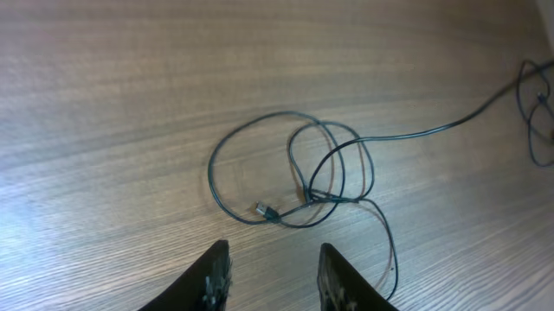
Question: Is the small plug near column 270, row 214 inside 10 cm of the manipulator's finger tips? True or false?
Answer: false

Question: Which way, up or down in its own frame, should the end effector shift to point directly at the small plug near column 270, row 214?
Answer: down

